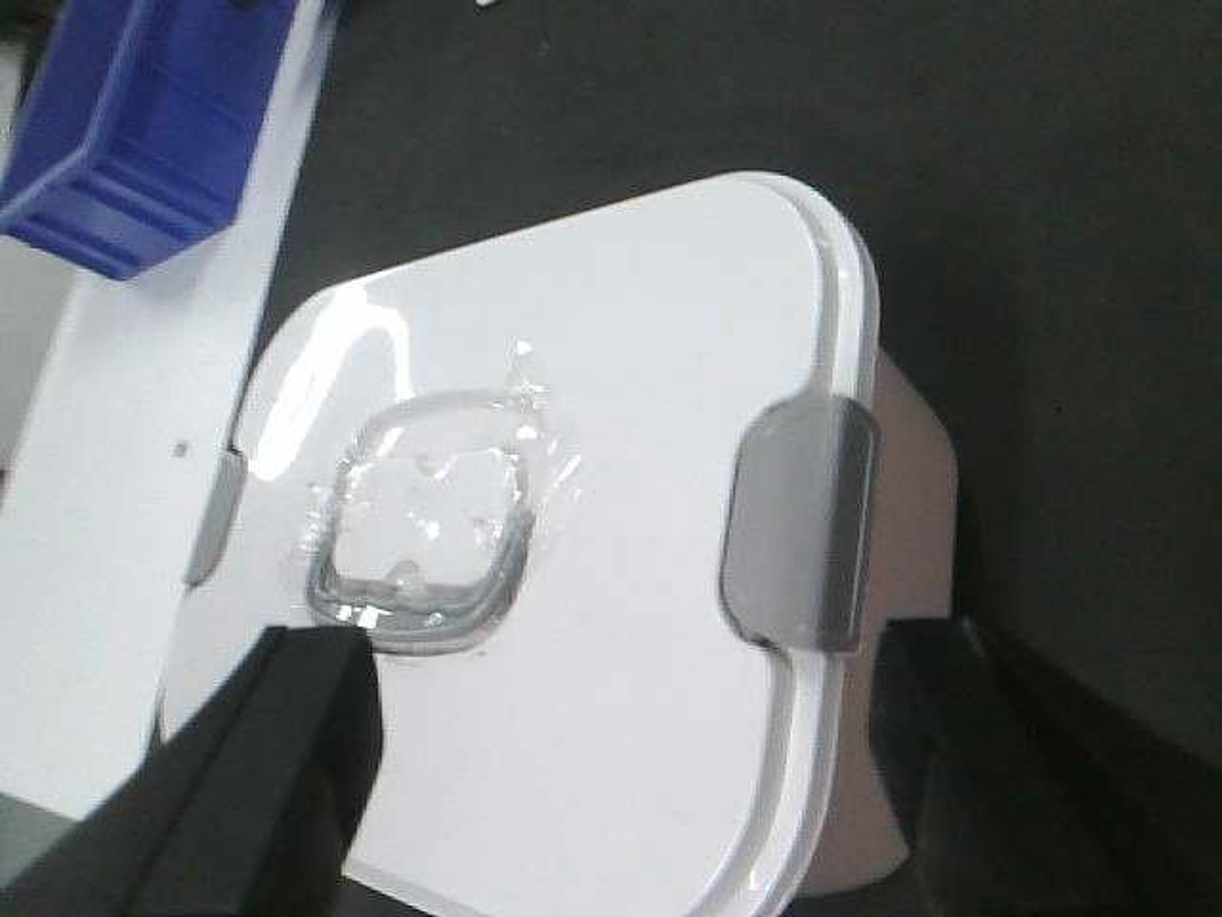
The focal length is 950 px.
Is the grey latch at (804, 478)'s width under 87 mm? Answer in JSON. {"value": true}
